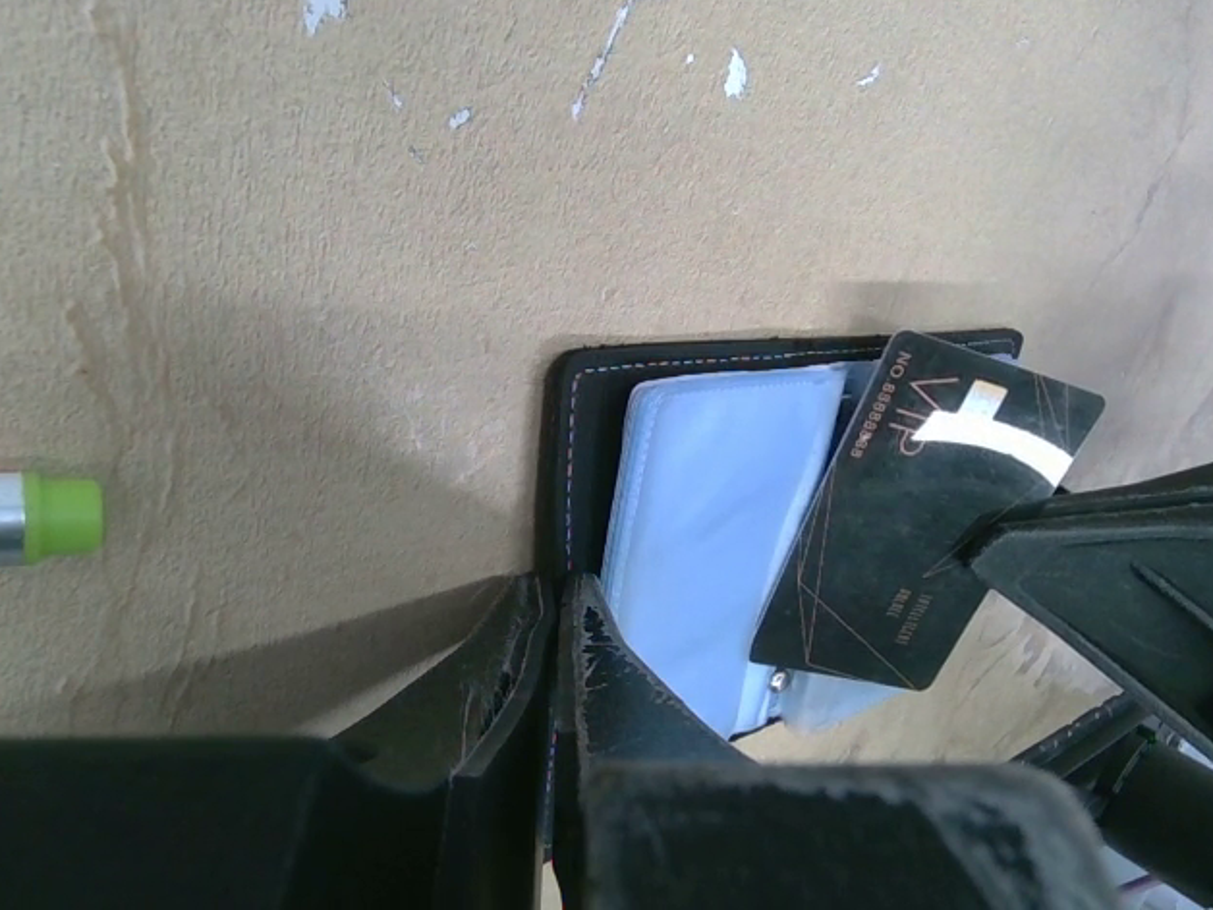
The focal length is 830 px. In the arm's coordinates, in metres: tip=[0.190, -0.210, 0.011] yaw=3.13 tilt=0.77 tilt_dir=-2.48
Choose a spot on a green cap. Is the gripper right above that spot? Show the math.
Green cap: pixel (62, 499)
Spot straight below the gripper: (538, 579)
Error right in the image ≈ -0.068 m
Error up in the image ≈ 0.039 m
Image right, in the arm's axes = (cos(yaw), sin(yaw)) = (cos(3.13), sin(3.13)) = (-1.000, 0.012)
Image up, in the arm's axes = (-sin(yaw), cos(yaw)) = (-0.012, -1.000)
Move = error right * image right + error up * image up = -0.068 * (-1.000, 0.012) + 0.039 * (-0.012, -1.000) = (0.068, -0.040) m
Target = tip + move = (0.190, -0.210) + (0.068, -0.040) = (0.258, -0.250) m
Distance to move = sqrt(0.068^2 + (-0.040)^2) = 0.079 m
Lined up (within 0.02 m)? 0.079 >= 0.02, so no
